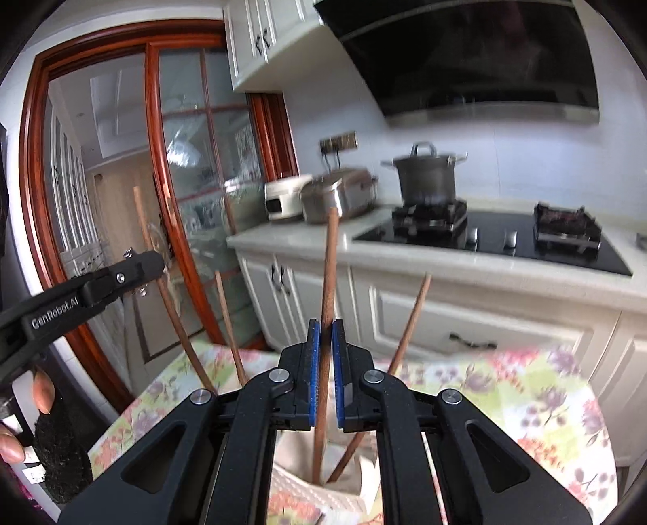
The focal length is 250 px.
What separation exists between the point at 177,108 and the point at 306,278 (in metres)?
1.211

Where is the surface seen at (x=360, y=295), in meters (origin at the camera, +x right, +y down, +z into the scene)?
(0.104, 0.084, 0.736)

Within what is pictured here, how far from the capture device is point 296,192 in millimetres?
1148

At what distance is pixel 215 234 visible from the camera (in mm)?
1350

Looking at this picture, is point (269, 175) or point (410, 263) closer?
point (410, 263)

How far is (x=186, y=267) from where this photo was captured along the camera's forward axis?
1.183 metres

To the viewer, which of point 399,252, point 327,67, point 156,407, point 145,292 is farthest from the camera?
point 145,292

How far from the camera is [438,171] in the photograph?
643mm

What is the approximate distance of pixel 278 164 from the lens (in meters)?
1.505

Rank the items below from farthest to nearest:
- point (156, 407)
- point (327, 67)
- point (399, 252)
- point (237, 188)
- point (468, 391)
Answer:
1. point (237, 188)
2. point (327, 67)
3. point (399, 252)
4. point (156, 407)
5. point (468, 391)

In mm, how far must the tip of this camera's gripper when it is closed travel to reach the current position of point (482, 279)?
438

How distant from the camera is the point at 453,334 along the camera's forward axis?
0.553 m

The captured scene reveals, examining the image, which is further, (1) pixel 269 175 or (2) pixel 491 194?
(1) pixel 269 175

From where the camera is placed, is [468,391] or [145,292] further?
[145,292]

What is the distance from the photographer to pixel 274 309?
3.925 ft

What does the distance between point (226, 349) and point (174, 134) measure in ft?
3.982

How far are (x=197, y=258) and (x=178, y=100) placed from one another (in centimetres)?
94.8

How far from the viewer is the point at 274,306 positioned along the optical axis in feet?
3.866

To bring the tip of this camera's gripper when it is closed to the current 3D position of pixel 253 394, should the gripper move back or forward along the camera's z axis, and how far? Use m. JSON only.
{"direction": "back", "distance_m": 0.061}

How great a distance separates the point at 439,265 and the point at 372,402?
48.6 cm

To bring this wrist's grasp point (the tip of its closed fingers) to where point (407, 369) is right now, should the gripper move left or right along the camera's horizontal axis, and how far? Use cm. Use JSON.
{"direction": "right", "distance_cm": 13.2}

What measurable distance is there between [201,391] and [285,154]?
1.613m

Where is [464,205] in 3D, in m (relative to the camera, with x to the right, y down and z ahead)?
(0.472, -0.207, 0.732)

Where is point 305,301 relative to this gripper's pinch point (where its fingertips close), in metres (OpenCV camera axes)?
(-0.078, 0.098, 0.837)

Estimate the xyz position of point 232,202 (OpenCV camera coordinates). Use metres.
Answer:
(-0.557, -0.389, 1.392)

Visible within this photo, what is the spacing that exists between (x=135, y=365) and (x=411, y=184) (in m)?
2.345

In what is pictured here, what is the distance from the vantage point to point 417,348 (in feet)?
2.152
